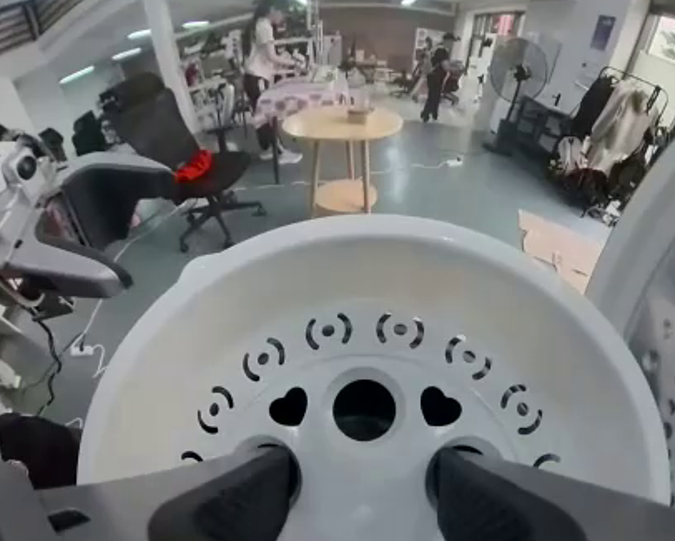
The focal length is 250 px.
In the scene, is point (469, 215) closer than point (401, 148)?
Yes

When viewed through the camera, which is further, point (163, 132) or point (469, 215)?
point (469, 215)

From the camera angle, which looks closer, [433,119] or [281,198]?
[281,198]

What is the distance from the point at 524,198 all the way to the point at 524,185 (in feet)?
1.420

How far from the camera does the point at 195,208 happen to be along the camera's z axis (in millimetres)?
2096

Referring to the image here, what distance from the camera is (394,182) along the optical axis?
265.0cm

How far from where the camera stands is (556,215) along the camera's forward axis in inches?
90.67

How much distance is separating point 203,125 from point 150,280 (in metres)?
4.794

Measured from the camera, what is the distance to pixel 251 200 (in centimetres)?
242.1

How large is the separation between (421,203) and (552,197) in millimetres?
1949

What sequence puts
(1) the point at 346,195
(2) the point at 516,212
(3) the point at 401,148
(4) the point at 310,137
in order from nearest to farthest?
1. (4) the point at 310,137
2. (1) the point at 346,195
3. (2) the point at 516,212
4. (3) the point at 401,148

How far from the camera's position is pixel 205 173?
173.5 centimetres

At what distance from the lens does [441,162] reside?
309.3 cm

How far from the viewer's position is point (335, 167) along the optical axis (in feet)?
9.463

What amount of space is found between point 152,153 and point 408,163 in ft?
8.485

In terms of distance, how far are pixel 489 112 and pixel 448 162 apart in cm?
294.2

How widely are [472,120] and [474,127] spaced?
0.577 metres

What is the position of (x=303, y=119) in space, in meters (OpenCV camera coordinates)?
(-0.199, -0.866, 1.402)

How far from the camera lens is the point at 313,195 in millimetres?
1603

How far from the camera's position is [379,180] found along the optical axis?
104.95 inches

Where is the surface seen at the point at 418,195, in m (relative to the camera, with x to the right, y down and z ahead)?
(0.776, -0.758, 2.449)

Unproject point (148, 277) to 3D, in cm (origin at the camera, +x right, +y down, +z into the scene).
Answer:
(-148.8, -1.1, 179.6)

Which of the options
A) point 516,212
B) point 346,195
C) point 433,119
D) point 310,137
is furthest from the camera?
point 433,119
